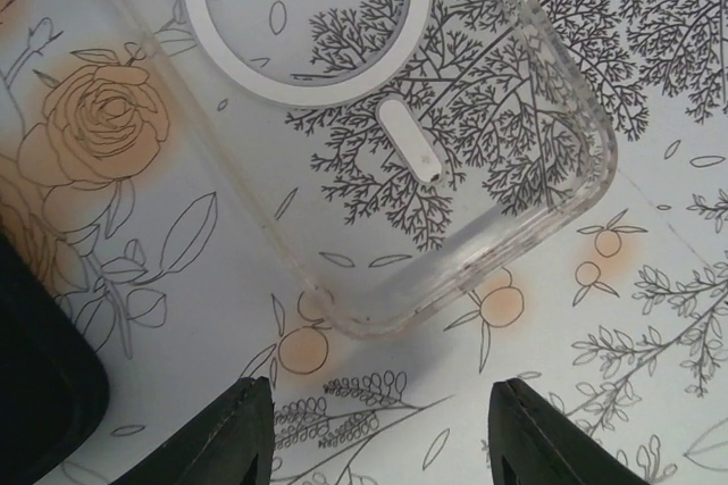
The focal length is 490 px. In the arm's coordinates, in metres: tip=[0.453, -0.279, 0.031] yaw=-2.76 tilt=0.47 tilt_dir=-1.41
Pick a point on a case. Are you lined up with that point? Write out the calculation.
Case: at (370, 74)
Spot straight below the gripper: (375, 377)
Error right in the picture ≈ 0.000 m
Error up in the picture ≈ 0.070 m
Picture right, in the arm's axes = (cos(yaw), sin(yaw)) = (cos(-2.76), sin(-2.76)) = (-0.928, -0.372)
Picture up, in the arm's axes = (-sin(yaw), cos(yaw)) = (0.372, -0.928)
Move = error right × picture right + error up × picture up = 0.000 × (-0.928, -0.372) + 0.070 × (0.372, -0.928) = (0.026, -0.065) m
Target = tip + move = (0.453, -0.279) + (0.026, -0.065) = (0.479, -0.344) m
Length of the move = √(0.026² + (-0.065)²) = 0.070 m
Lined up (within 0.02 m)? 0.070 ≥ 0.02, so no
